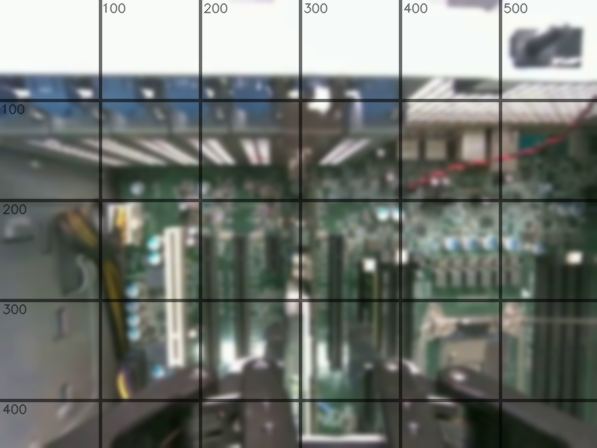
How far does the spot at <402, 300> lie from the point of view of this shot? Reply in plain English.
Maybe 0.245 m.
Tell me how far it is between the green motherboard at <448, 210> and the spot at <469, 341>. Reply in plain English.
That's roughly 0.091 m.
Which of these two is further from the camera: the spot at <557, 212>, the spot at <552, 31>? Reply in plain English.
The spot at <557, 212> is farther.
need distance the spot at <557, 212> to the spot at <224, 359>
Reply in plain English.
roughly 0.246 m
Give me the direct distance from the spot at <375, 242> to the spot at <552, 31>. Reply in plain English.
Close to 0.163 m.
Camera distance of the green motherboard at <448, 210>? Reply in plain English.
Its depth is about 0.246 m.
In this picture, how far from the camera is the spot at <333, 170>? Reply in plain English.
About 0.240 m from the camera.
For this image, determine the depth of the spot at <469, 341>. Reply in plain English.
It's about 0.249 m away.
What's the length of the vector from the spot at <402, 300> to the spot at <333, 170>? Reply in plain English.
Looks like 0.098 m.
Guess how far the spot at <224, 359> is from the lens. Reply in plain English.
That's 0.239 m.
